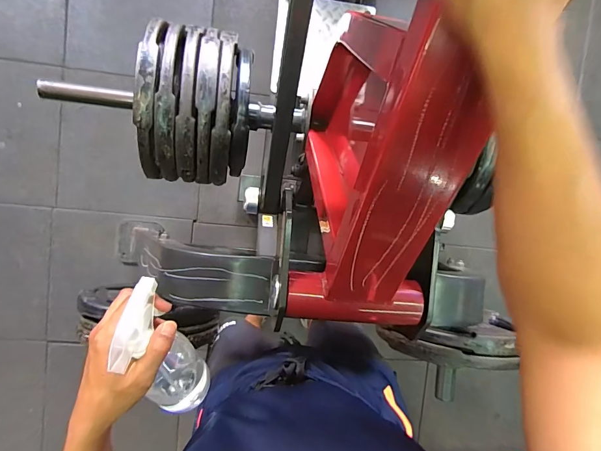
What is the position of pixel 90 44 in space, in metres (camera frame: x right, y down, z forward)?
(-0.745, -0.640, 1.272)

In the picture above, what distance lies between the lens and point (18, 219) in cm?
121.3

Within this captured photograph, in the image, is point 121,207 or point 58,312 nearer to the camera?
point 58,312

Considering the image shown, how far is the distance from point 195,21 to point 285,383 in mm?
1264

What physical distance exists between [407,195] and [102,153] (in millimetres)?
1245

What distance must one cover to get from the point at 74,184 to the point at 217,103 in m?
0.825

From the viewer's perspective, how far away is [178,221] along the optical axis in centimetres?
131.1

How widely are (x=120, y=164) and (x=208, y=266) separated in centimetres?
88.6

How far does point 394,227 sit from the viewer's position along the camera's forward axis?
0.442 meters

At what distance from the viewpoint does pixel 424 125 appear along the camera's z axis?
1.137 feet

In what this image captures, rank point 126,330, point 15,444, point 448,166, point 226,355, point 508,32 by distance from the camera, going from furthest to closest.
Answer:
point 15,444 > point 226,355 > point 448,166 > point 126,330 > point 508,32

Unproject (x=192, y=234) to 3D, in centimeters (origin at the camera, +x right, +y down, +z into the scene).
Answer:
(-39.3, 3.5, 132.3)

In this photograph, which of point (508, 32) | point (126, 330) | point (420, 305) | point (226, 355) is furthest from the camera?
point (226, 355)

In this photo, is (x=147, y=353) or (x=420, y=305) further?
(x=420, y=305)

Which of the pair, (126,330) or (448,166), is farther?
(448,166)

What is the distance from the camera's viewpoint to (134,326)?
0.348m

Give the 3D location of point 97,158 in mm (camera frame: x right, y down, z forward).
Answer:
(-730, -240, 1299)

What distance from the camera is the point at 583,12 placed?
152.2 centimetres

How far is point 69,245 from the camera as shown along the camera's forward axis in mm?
1250

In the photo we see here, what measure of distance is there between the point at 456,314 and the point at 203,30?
0.798 m

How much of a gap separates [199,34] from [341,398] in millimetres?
759

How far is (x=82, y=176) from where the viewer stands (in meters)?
1.290

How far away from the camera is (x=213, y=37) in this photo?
78.5 centimetres
